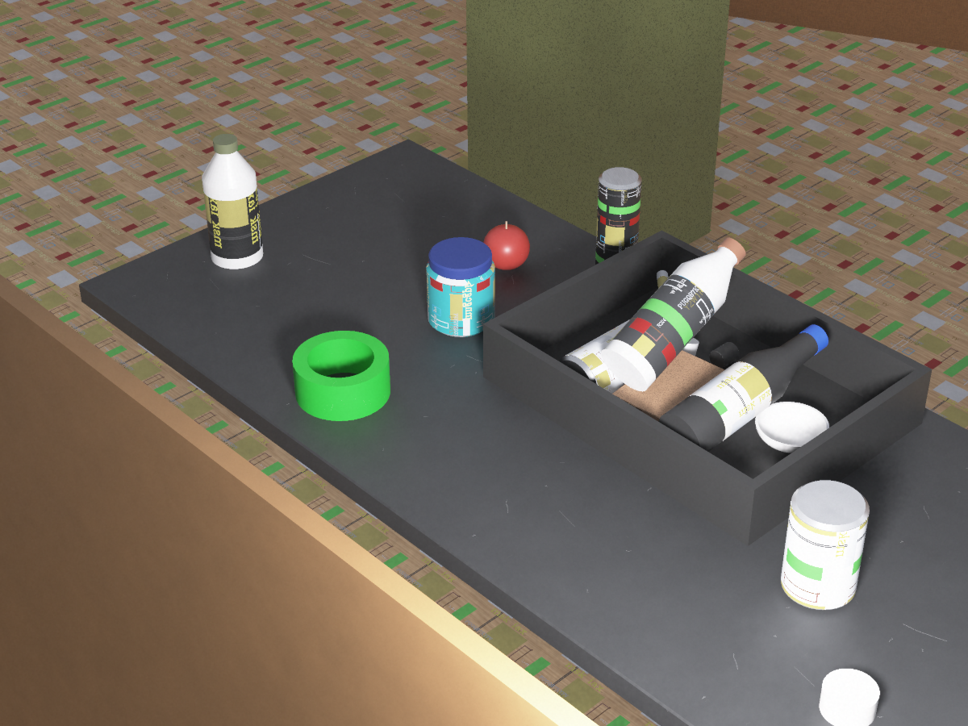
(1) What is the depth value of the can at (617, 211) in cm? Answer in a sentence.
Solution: It's roughly 208 cm from the lens.
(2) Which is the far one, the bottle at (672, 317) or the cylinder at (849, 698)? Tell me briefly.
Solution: Probably the bottle.
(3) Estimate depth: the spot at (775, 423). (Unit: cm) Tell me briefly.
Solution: Close to 188 cm.
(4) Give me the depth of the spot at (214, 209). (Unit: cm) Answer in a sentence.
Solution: It's 212 cm away.
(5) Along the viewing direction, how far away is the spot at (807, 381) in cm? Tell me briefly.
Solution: Roughly 196 cm from the viewpoint.
